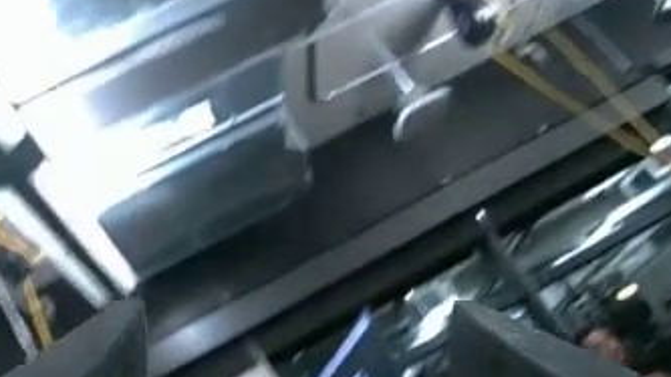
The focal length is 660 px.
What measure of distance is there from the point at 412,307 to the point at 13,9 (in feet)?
9.496

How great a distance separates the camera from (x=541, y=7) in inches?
170.19

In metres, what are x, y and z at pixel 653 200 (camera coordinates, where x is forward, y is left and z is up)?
(4.341, -1.953, -0.081)

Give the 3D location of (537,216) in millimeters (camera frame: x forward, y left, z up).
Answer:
(4285, -1240, -181)

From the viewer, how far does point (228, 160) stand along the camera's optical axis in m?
3.195

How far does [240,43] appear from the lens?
258.9cm

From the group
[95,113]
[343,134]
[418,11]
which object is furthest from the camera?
[343,134]

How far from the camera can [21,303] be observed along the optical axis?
350.8cm

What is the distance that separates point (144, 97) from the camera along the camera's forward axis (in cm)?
252.7

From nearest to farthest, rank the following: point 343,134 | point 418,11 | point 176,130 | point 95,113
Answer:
point 95,113
point 176,130
point 418,11
point 343,134

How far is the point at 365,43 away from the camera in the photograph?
148.71 inches

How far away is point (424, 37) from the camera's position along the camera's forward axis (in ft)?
13.200

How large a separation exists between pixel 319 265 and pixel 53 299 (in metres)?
1.593

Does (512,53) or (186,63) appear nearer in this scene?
(186,63)

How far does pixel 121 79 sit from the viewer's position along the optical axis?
2379 mm

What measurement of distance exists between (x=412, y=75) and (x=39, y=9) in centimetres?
273.4

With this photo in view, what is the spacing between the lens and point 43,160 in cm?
174.4

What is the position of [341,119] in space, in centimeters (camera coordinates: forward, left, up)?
(432.7, -2.5, 44.4)

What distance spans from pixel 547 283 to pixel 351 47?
1.851m

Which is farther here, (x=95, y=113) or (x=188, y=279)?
(x=188, y=279)

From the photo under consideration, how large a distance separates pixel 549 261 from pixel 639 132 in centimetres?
103.7

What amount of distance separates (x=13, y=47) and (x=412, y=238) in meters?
2.626

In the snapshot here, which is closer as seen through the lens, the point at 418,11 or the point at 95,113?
the point at 95,113
